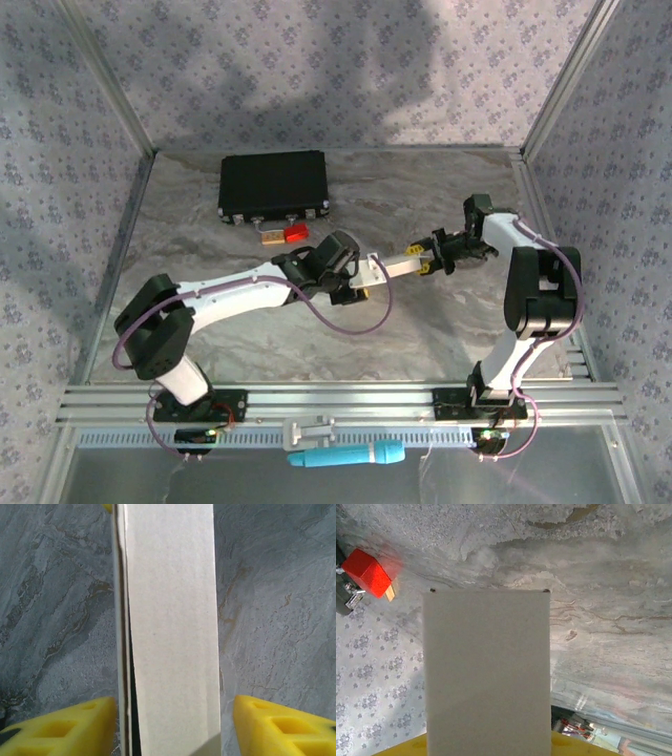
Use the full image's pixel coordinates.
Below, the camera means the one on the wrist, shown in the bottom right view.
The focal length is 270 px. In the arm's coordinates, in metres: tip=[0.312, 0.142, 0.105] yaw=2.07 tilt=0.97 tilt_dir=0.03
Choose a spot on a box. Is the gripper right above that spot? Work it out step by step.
Box: at (486, 695)
Spot straight below the gripper: (610, 543)
Offset right in the picture: about -0.008 m
Offset up in the picture: about 0.034 m, ignoring height (the point only appears below the landing spot because of the viewpoint)
Picture right, in the arm's axes = (cos(yaw), sin(yaw)) = (cos(2.07), sin(2.07)) = (-0.479, 0.878)
Picture up, in the arm's axes = (-sin(yaw), cos(yaw)) = (-0.878, -0.479)
Move = offset right * picture right + offset up * picture up = -0.008 * (-0.479, 0.878) + 0.034 * (-0.878, -0.479) = (-0.026, -0.023) m
Target = tip + move = (0.312, 0.142) + (-0.026, -0.023) = (0.286, 0.119) m
Distance to move = sqrt((-0.026)^2 + (-0.023)^2) = 0.035 m
Lined up (within 0.02 m)? 0.035 >= 0.02, so no
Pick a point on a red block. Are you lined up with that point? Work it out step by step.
Red block: at (369, 574)
Spot straight below the gripper: (610, 543)
Offset right in the picture: about -0.218 m
Offset up in the picture: about -0.184 m
Picture right, in the arm's axes = (cos(yaw), sin(yaw)) = (cos(2.07), sin(2.07)) = (-0.479, 0.878)
Picture up, in the arm's axes = (-sin(yaw), cos(yaw)) = (-0.878, -0.479)
Move = offset right * picture right + offset up * picture up = -0.218 * (-0.479, 0.878) + (-0.184) * (-0.878, -0.479) = (0.266, -0.103) m
Target = tip + move = (0.312, 0.142) + (0.266, -0.103) = (0.578, 0.039) m
Distance to move = sqrt(0.266^2 + (-0.103)^2) = 0.285 m
Lined up (within 0.02 m)? 0.285 >= 0.02, so no
